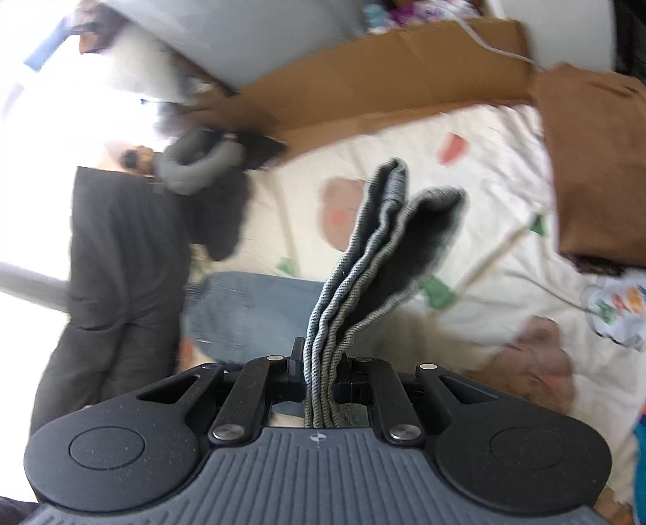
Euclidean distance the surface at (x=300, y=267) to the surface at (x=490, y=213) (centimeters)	41.9
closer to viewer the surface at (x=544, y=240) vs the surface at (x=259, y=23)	surface at (x=544, y=240)
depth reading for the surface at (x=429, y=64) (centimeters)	46.3
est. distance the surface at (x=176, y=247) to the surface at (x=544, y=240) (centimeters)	96.7
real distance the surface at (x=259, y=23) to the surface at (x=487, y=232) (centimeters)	66.8
